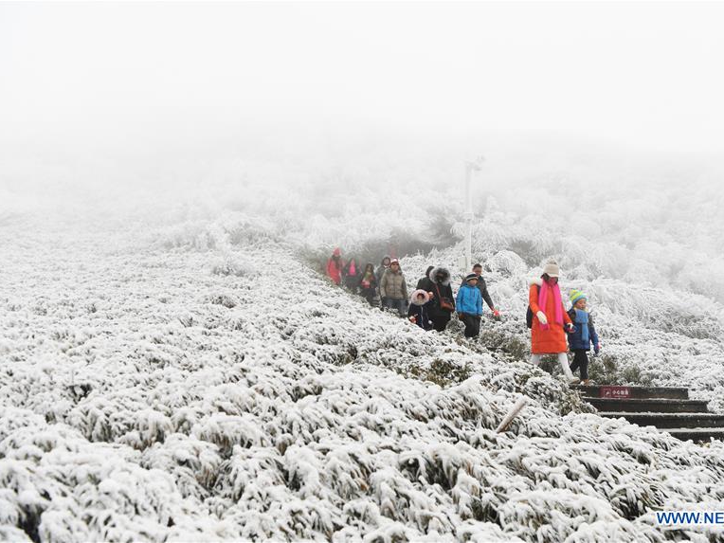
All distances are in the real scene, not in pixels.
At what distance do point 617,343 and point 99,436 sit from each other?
1160 cm

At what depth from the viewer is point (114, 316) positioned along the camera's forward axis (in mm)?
8181

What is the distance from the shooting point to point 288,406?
5263mm

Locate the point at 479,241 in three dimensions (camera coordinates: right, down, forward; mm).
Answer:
(4090, -1049, 19720)

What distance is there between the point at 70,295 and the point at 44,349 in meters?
3.88

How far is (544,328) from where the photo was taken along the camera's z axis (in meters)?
8.21

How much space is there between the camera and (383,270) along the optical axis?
601 inches

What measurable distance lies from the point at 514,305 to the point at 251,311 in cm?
798

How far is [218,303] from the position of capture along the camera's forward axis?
390 inches

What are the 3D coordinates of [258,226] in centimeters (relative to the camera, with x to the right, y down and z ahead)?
(-349, -150, 1939)

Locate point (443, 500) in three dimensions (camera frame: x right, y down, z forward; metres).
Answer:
(0.63, 1.75, 4.35)

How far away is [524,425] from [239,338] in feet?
11.7

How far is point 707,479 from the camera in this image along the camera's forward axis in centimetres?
542

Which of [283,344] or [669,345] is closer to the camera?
[283,344]

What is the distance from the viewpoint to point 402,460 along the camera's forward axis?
4.65 metres

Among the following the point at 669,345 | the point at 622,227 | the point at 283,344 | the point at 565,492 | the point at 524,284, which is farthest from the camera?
the point at 622,227

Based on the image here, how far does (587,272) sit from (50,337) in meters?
15.6

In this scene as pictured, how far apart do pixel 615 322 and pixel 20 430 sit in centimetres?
1370

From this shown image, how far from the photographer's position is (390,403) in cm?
565

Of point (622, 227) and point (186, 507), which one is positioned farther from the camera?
point (622, 227)

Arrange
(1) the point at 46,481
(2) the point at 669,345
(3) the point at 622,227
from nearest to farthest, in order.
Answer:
(1) the point at 46,481 → (2) the point at 669,345 → (3) the point at 622,227

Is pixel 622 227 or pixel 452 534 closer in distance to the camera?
pixel 452 534

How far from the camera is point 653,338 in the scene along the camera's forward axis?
1361 centimetres
